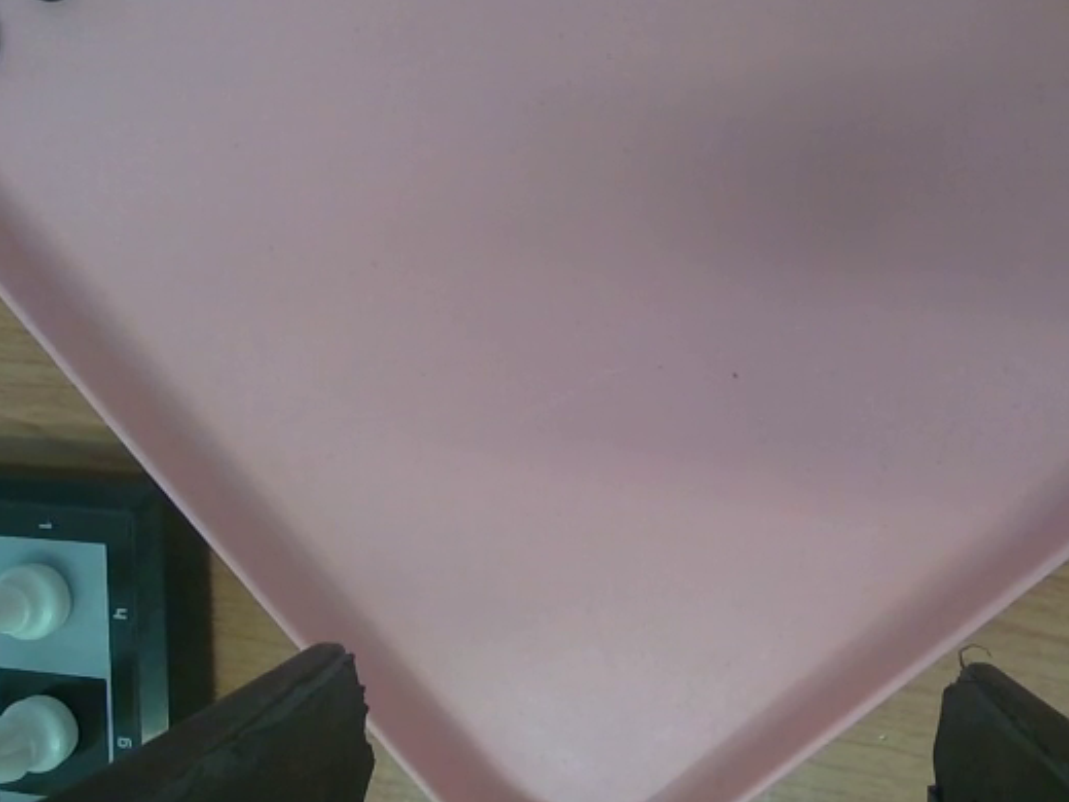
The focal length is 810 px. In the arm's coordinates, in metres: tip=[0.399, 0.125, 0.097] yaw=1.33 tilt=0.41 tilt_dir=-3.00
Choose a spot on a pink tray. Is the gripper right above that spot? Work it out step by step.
Pink tray: at (636, 325)
Spot straight below the gripper: (720, 543)
Offset right in the image ≈ -0.019 m
Offset up in the image ≈ 0.048 m
Image right, in the arm's axes = (cos(yaw), sin(yaw)) = (cos(1.33), sin(1.33)) = (0.238, 0.971)
Image up, in the arm's axes = (-sin(yaw), cos(yaw)) = (-0.971, 0.238)
Move = offset right · image right + offset up · image up = -0.019 · (0.238, 0.971) + 0.048 · (-0.971, 0.238) = (-0.051, -0.007) m
Goal = tip + move = (0.399, 0.125) + (-0.051, -0.007) = (0.348, 0.118) m
Length of the move = √((-0.051)² + (-0.007)²) = 0.051 m
Lined up (within 0.02 m)? 0.051 ≥ 0.02, so no
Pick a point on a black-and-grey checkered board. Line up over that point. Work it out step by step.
Black-and-grey checkered board: at (64, 665)
Spot straight below the gripper: (720, 543)
Offset right in the image ≈ -0.155 m
Offset up in the image ≈ -0.034 m
Image right, in the arm's axes = (cos(yaw), sin(yaw)) = (cos(1.33), sin(1.33)) = (0.238, 0.971)
Image up, in the arm's axes = (-sin(yaw), cos(yaw)) = (-0.971, 0.238)
Move = offset right · image right + offset up · image up = -0.155 · (0.238, 0.971) + (-0.034) · (-0.971, 0.238) = (-0.004, -0.159) m
Goal = tip + move = (0.399, 0.125) + (-0.004, -0.159) = (0.395, -0.034) m
Length of the move = √((-0.004)² + (-0.159)²) = 0.159 m
Lined up before the move (within 0.02 m)? 0.159 ≥ 0.02, so no
